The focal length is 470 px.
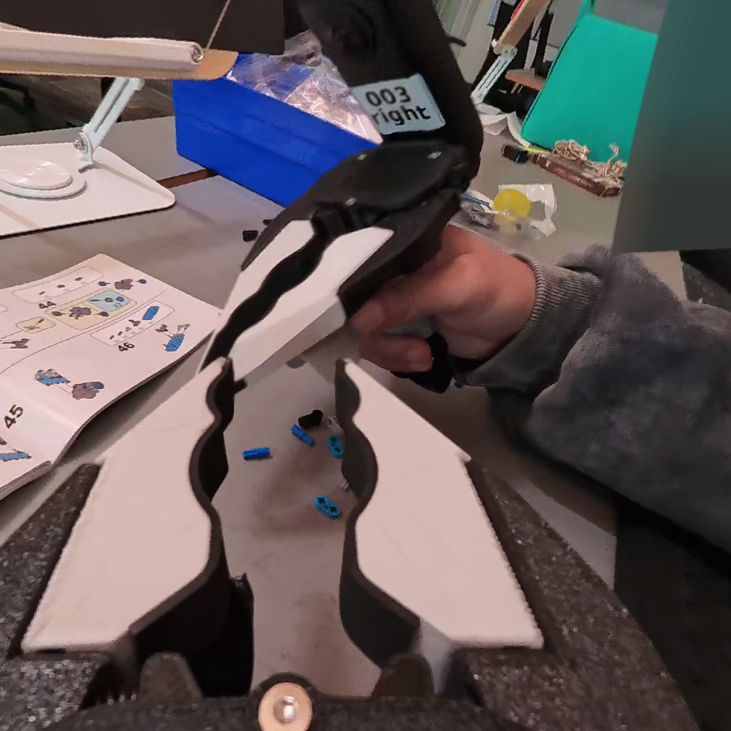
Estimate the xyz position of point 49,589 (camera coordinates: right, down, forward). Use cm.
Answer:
(-4.6, 3.3, 5.9)

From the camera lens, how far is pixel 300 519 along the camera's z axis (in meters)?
0.245

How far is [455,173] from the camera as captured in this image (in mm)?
227

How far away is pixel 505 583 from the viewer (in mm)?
71

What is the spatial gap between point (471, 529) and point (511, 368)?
243 mm

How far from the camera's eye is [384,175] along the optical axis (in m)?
0.237

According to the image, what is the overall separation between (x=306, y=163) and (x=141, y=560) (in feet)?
1.699

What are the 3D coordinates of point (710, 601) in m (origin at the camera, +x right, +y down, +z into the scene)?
(0.181, 0.130, 0.275)

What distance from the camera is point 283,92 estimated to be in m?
0.584

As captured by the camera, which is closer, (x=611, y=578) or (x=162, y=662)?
(x=162, y=662)

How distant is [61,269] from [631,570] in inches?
17.15

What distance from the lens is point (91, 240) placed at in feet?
1.255

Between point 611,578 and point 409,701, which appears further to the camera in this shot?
point 611,578

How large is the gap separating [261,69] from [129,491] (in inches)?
25.34

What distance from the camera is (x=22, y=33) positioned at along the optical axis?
0.922 ft

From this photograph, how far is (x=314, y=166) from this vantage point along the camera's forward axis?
0.521 metres

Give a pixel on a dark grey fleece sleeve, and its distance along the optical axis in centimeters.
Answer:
(652, 394), 30.5 centimeters

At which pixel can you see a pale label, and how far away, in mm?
(398,108), 234 mm
